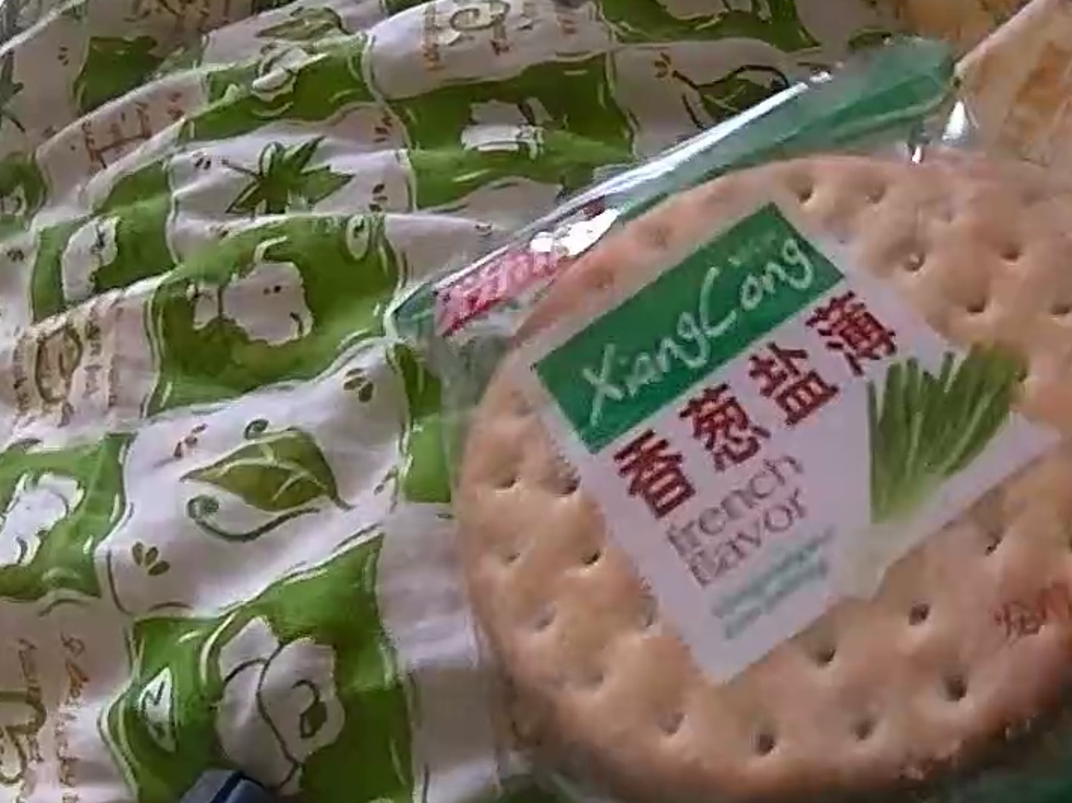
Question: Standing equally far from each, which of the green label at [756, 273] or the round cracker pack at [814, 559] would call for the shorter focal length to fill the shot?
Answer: The round cracker pack.

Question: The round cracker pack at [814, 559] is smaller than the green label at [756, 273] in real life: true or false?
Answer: False.

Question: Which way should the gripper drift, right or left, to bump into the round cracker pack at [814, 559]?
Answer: Right.

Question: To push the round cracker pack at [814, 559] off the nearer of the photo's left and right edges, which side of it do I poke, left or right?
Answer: Left.

